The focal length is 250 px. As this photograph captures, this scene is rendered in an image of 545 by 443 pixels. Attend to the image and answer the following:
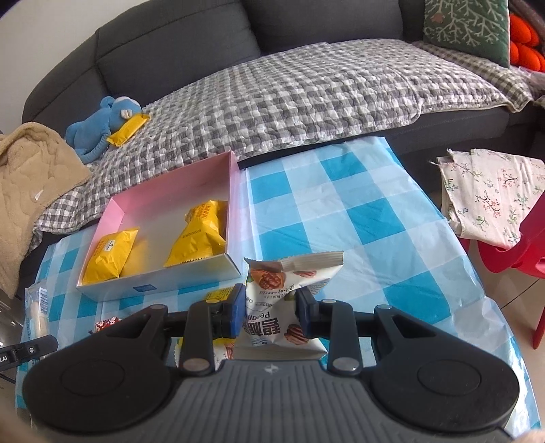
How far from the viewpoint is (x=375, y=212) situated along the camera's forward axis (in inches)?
11.20

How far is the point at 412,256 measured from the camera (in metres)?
0.236

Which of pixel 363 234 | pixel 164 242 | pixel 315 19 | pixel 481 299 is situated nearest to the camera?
pixel 481 299

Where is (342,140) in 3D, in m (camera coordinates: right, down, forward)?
(0.120, -0.153, 0.392)

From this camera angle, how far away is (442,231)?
0.792 feet

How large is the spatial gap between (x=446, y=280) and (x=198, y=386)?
24.8 centimetres

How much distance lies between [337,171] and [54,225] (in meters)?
0.639

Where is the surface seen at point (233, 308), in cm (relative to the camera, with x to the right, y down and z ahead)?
(-1.6, 3.2, 10.3)

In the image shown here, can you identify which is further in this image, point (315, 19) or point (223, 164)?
point (315, 19)

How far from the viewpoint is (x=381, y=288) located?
0.740 feet

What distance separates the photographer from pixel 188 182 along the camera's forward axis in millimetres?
401

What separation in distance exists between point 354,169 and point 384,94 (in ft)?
0.605

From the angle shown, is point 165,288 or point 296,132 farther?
point 296,132

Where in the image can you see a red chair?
(531, 245)

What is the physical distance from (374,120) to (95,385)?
1.520 ft

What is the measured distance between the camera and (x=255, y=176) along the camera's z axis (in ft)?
1.267

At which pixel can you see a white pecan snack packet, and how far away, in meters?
(290,293), 0.130 meters

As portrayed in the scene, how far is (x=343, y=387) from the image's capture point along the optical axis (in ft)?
0.155

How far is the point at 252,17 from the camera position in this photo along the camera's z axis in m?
0.639

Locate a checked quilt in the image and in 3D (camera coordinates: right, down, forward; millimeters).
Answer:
[307, 99], at (63, -227, 390)
